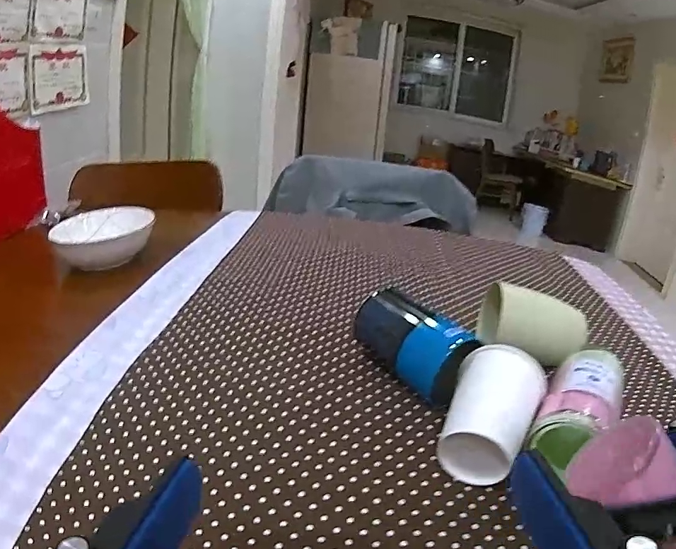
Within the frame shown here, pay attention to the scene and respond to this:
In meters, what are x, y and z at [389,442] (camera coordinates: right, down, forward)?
(0.039, 0.124, 0.304)

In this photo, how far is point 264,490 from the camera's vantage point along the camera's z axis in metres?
0.250

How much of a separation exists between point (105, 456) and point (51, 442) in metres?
0.052

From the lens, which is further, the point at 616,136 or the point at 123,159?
the point at 616,136

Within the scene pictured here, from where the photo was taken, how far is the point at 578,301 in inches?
23.28

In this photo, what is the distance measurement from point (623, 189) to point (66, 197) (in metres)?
4.271

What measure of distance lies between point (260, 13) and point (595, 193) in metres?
3.204

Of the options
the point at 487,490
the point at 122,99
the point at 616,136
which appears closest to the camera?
the point at 487,490

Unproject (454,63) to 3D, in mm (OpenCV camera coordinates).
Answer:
(1314, -2520, 4568)

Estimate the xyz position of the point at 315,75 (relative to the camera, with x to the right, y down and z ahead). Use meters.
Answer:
(-0.213, -1.788, 3.608)

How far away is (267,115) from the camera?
2.289m

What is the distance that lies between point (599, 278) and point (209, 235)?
706mm

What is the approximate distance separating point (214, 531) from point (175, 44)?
2.434 metres

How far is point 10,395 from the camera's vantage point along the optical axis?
0.977ft

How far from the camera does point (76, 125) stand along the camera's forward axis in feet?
3.788

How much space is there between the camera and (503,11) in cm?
421.1

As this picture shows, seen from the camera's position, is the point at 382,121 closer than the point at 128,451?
No

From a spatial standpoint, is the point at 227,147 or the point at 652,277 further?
the point at 652,277

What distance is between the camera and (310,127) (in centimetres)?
379.9

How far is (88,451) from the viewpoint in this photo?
10.15 inches

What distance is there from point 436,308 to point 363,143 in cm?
351.2

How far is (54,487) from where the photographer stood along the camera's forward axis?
0.221 m

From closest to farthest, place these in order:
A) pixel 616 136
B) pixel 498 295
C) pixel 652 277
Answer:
pixel 498 295 < pixel 652 277 < pixel 616 136
